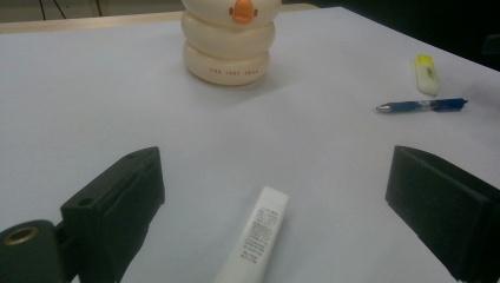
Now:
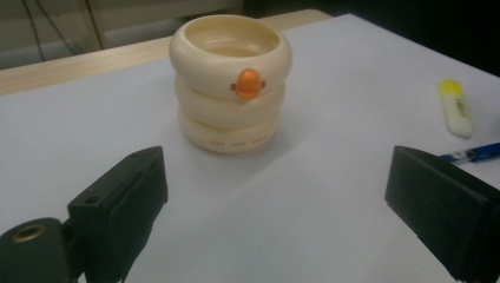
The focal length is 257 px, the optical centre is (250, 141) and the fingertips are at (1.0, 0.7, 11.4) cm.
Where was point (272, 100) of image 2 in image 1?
[264, 36]
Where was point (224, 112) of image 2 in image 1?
[222, 39]
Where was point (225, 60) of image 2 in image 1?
out of view
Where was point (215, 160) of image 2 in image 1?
[212, 90]
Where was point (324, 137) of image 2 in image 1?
[309, 84]
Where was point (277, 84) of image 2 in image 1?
[268, 20]
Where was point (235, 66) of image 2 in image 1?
out of view
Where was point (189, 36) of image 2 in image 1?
out of view
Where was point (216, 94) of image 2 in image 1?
[216, 21]
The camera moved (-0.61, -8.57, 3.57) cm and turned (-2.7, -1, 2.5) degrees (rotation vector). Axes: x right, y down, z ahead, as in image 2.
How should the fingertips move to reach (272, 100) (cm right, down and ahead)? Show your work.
Same point in image 1: (264, 36)
Lens distortion: small
With the camera's turn undone = (264, 36) rotated by (2.7, 1, -2.5) degrees = (264, 21)
Shift in y = 21 − 100 = -79 px
Pixels from centre = 21 − 141 = -120 px
Depth = (focal length × move down − pixels from centre × move ahead) ÷ shift = (257 × (-8.57) − (-120) × 3.57) ÷ (-79) = (-2202.49 − (-428.4)) ÷ (-79) = -1774.09 ÷ (-79) = 22.5 cm
Right of the camera = (x − centre x) × depth ÷ focal length = (272 − 250) × 22.5 ÷ 257 = 1.9 cm
Down from the camera = (y − centre y) × depth ÷ focal length = (100 − 141) × 22.5 ÷ 257 = -3.6 cm
Offset = (right, down, depth) − fingertips = (1.9, -3.6, 22.5) − (1.0, 0.7, 11.4) = (0.9, -4.3, 11.1) cm
Is that point where the fingertips would close? no
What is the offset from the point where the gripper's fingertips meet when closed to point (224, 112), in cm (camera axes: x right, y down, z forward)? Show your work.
Same point in image 1: (222, 39)
Lens distortion: small
With the camera's turn undone = (222, 39) rotated by (2.7, 1, -2.5) degrees = (221, 26)
Shift in y = 26 − 112 = -86 px
Pixels from centre = 26 − 141 = -115 px
Depth = (focal length × move down − pixels from centre × move ahead) ÷ shift = (257 × (-8.57) − (-115) × 3.57) ÷ (-86) = (-2202.49 − (-410.55)) ÷ (-86) = -1791.94 ÷ (-86) = 20.8 cm
Right of the camera = (x − centre x) × depth ÷ focal length = (224 − 250) × 20.8 ÷ 257 = -2.1 cm
Down from the camera = (y − centre y) × depth ÷ focal length = (112 − 141) × 20.8 ÷ 257 = -2.3 cm
Offset = (right, down, depth) − fingertips = (-2.1, -2.3, 20.8) − (1.0, 0.7, 11.4) = (-3.1, -3.0, 9.4) cm
Is that point where the fingertips would close? no
